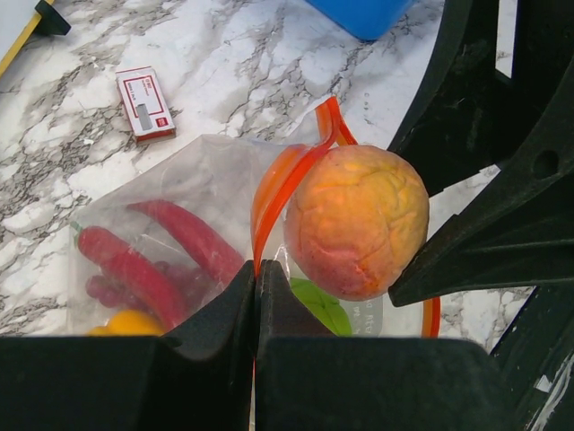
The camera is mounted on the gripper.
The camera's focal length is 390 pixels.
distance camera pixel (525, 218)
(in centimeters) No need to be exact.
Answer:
15 cm
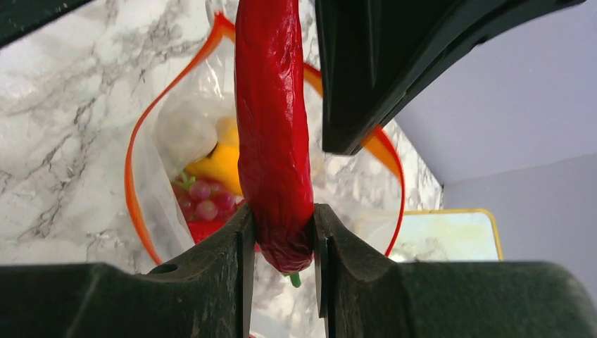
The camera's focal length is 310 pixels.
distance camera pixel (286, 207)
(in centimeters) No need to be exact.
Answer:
12 cm
